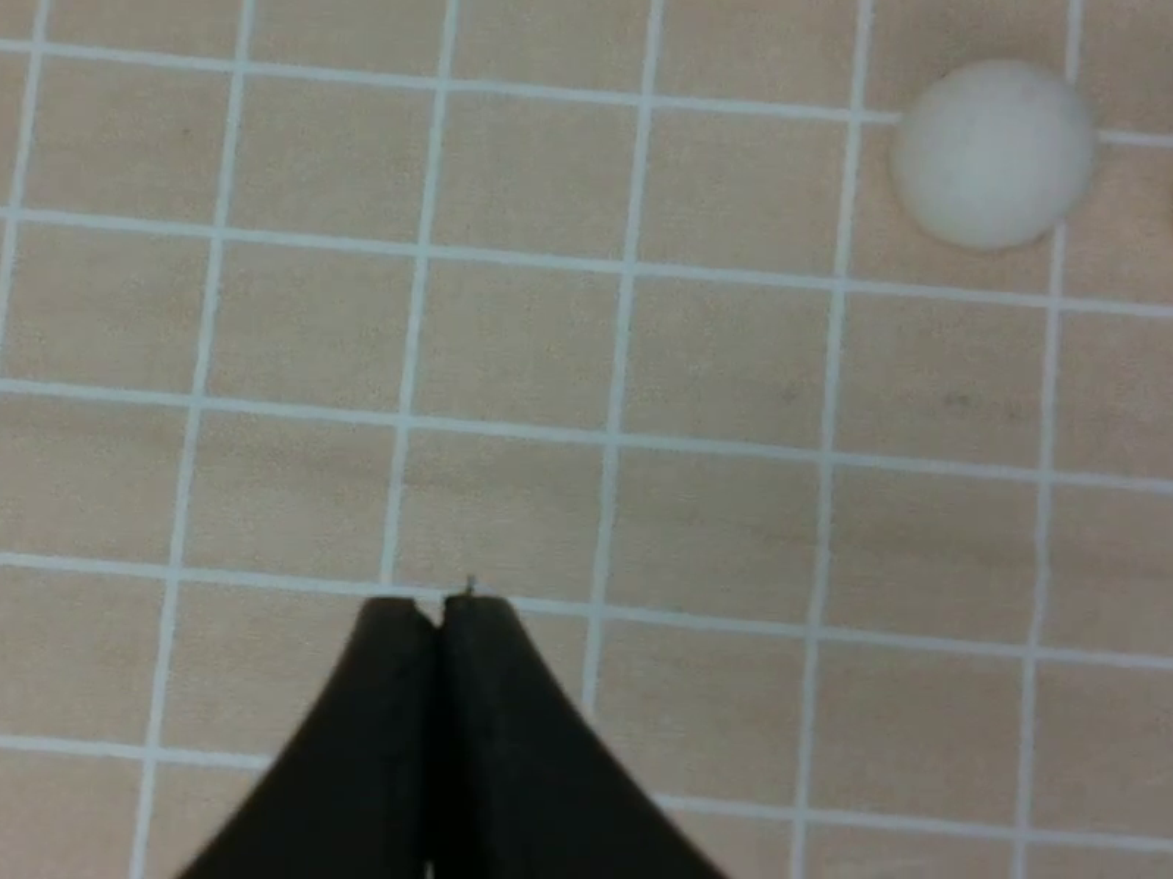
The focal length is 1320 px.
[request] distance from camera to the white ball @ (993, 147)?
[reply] About 0.267 metres
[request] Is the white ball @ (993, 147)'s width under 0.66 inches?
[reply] No
